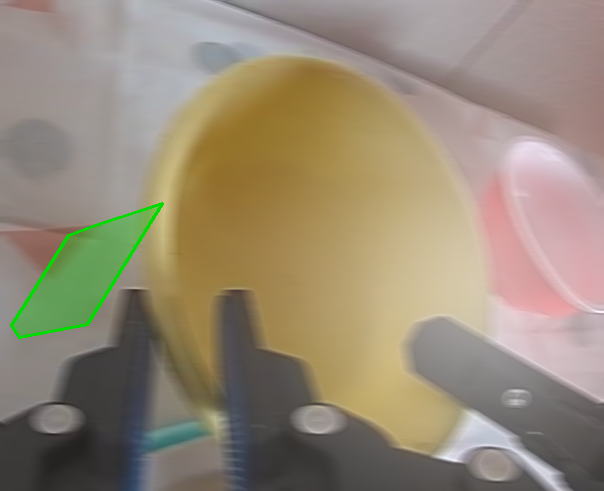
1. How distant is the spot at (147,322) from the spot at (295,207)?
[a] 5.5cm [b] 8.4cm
b
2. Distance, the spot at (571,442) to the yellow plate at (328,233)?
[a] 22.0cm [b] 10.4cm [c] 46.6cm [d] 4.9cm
b
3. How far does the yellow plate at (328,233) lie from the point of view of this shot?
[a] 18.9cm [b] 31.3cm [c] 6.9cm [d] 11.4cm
a
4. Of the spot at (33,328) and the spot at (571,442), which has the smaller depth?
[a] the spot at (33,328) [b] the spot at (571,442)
b
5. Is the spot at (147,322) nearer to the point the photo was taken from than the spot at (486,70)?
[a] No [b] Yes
b
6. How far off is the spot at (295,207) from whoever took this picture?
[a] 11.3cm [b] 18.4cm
b
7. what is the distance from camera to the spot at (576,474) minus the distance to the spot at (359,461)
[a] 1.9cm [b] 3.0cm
b
